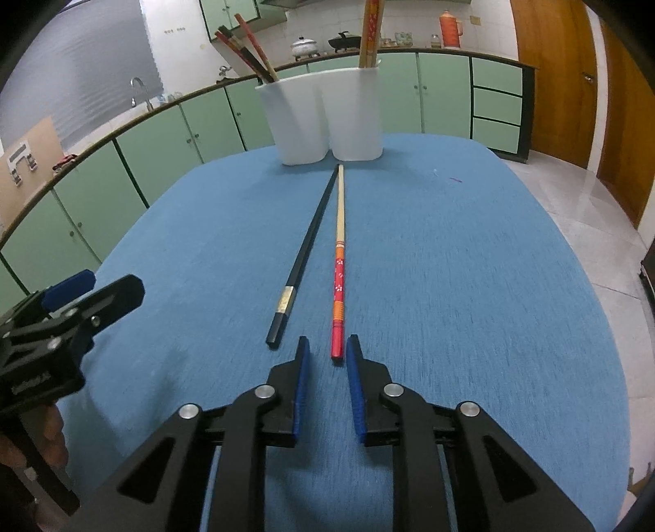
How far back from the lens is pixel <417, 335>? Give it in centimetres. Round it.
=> 12 cm.
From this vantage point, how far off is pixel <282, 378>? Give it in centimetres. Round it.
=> 9 cm.
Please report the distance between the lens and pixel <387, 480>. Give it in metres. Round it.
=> 0.08 m.
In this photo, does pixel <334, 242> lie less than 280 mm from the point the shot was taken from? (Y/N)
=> Y.
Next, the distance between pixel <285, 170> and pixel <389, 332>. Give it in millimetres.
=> 261 mm.
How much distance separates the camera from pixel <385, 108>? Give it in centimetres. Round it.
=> 149 cm.
